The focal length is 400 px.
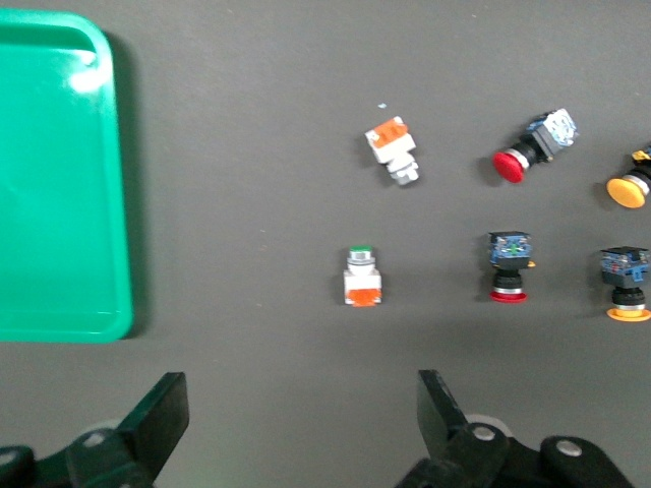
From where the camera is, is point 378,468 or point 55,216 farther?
point 378,468

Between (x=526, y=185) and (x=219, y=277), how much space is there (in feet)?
1.156

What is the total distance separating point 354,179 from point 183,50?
0.215 metres

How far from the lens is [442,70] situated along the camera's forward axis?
15.67 inches

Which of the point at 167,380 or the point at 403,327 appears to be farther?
the point at 403,327

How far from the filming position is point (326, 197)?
426 mm

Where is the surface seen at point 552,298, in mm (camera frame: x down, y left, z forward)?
(58, -259, 453)

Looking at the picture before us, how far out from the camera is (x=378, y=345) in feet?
1.524

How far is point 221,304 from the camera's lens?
0.451 meters

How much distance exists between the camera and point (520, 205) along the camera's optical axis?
42.9cm

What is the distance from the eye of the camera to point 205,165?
1.365ft

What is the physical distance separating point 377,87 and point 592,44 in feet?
0.720

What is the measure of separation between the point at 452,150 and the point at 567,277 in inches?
7.84

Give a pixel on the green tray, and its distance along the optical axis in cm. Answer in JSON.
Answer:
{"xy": [117, 253], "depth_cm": 40.9}

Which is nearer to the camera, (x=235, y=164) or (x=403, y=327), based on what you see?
(x=235, y=164)

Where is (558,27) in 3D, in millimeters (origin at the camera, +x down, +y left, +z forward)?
(-220, -230, 390)

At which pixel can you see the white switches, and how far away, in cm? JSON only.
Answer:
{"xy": [361, 279], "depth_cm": 41.9}

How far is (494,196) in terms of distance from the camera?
42.7cm

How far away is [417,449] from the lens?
497 mm
